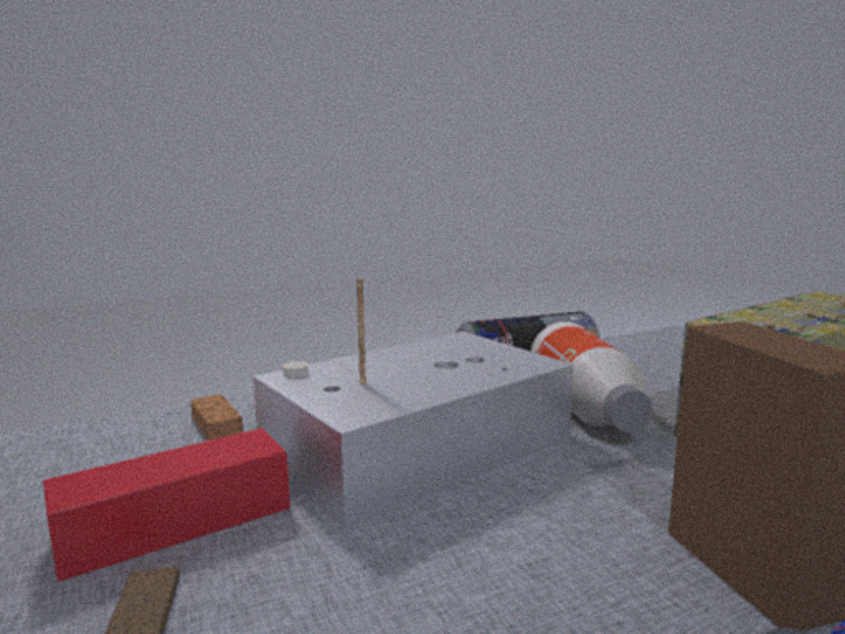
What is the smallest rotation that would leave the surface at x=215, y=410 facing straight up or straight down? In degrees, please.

0 degrees

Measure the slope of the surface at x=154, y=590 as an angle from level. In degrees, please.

0 degrees

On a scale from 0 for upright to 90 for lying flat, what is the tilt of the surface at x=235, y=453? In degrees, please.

90 degrees

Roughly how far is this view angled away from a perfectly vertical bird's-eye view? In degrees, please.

77 degrees

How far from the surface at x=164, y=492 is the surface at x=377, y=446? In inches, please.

4.4 inches

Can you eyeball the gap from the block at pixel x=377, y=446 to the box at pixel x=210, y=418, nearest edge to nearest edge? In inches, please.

1.2 inches

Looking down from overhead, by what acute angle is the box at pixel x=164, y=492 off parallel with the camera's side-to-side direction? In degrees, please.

33 degrees

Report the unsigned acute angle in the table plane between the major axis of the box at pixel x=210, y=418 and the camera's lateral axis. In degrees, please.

57 degrees

